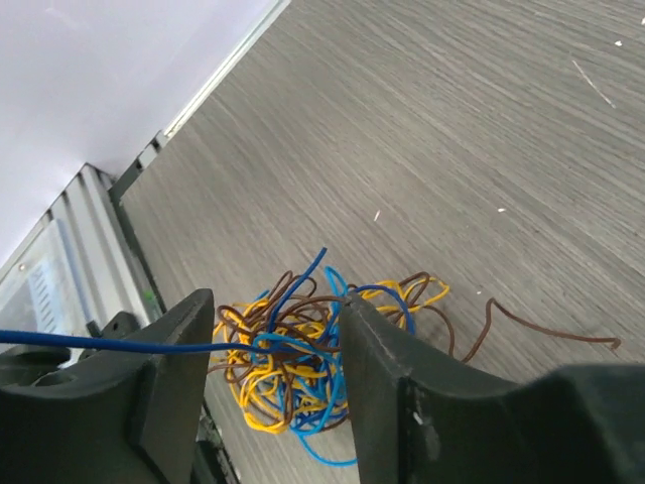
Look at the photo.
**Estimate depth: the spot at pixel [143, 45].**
About 42.7 cm.

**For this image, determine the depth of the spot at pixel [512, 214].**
About 23.5 cm.

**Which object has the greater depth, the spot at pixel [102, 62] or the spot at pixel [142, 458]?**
The spot at pixel [102, 62].

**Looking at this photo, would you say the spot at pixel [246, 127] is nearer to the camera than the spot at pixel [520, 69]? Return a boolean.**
False

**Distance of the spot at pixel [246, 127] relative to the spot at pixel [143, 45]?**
About 17.2 cm.

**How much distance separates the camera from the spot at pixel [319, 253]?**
About 27.7 cm.

